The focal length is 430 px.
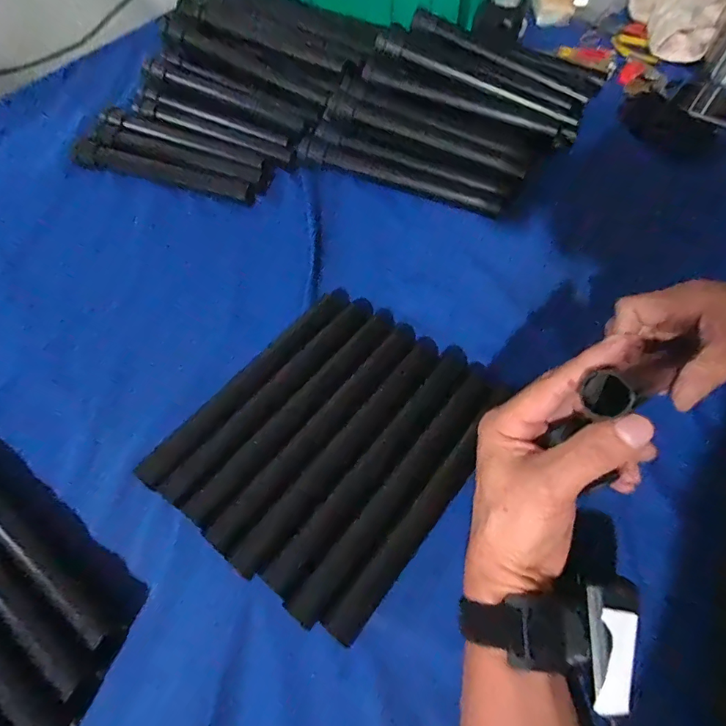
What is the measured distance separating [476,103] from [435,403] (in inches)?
15.16

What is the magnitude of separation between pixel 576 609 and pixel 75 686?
307mm

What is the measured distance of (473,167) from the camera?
48.3 centimetres

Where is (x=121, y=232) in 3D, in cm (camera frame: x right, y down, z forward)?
(-28.2, -15.3, 49.7)

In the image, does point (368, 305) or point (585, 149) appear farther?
point (585, 149)

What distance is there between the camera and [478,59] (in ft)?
1.796

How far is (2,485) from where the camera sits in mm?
336

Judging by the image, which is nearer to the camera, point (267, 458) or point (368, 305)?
point (267, 458)

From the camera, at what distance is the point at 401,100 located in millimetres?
532

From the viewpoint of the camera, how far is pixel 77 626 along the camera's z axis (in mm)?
278

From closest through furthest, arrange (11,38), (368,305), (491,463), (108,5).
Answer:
1. (491,463)
2. (368,305)
3. (11,38)
4. (108,5)

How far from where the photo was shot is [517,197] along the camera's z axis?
47.7 centimetres

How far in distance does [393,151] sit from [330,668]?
51.3cm

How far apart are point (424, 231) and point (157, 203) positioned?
1.038 ft

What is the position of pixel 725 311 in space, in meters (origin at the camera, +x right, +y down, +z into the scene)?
(0.237, -0.034, 0.279)

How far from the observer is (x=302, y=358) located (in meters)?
0.386

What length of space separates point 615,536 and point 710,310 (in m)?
0.166

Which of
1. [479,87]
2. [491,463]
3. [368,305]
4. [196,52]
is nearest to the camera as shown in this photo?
[491,463]

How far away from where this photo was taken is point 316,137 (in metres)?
0.531

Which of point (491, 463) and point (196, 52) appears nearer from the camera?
point (491, 463)

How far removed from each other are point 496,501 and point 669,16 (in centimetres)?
81.0

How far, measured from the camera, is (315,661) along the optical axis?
278mm

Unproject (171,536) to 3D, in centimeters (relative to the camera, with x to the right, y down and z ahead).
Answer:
(-14.5, 13.2, 32.4)
